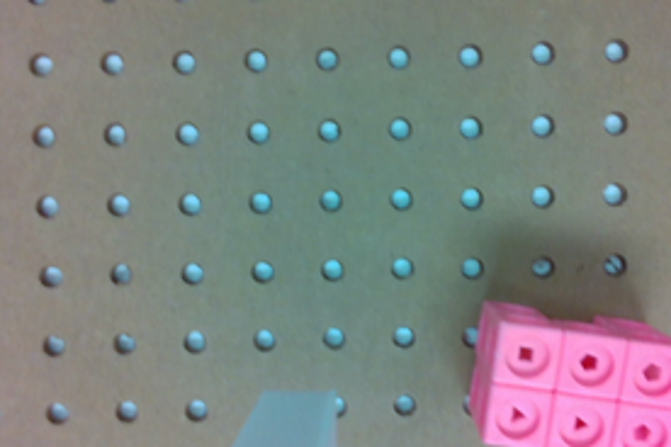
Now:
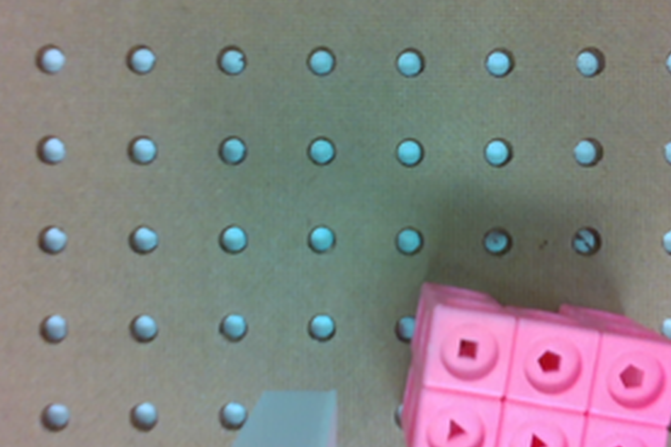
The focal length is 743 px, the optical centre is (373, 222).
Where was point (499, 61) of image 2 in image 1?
[542, 124]
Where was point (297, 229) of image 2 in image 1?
[383, 261]
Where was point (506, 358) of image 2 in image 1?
[556, 360]
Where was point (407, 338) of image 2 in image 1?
[471, 344]
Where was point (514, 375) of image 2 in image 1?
[562, 373]
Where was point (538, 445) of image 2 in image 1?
[580, 425]
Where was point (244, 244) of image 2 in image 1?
[341, 273]
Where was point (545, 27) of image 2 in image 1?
[578, 96]
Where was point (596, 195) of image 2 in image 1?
[621, 228]
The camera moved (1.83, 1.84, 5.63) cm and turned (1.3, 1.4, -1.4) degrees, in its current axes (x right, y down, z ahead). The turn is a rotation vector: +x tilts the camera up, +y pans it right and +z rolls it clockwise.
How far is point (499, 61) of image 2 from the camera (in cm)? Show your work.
In image 1: (542, 124)
Lens distortion: small
Corrected for the turn = (542, 124) rotated by (-1.3, -1.4, 1.4) degrees = (525, 145)
Parallax in y = 145 - 61 = 84 px
Pixels from centre = 145 - 222 = -77 px
Depth = (focal length · move down - pixels from centre · move ahead) / parallax = (743 · 1.84 - (-77) · 5.63) / 84 = (1367.12 - (-433.51)) / 84 = 1800.63 / 84 = 21.4 cm
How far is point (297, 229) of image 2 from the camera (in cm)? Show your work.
In image 1: (383, 261)
Lens distortion: small
Corrected for the turn = (383, 261) rotated by (-1.3, -1.4, 1.4) degrees = (364, 278)
Parallax in x = 364 - 297 = 67 px
Pixels from centre = 364 - 373 = -9 px
Depth = (focal length · move right - pixels from centre · move ahead) / parallax = (743 · 1.83 - (-9) · 5.63) / 67 = (1359.69 - (-50.67)) / 67 = 1410.36 / 67 = 21.1 cm
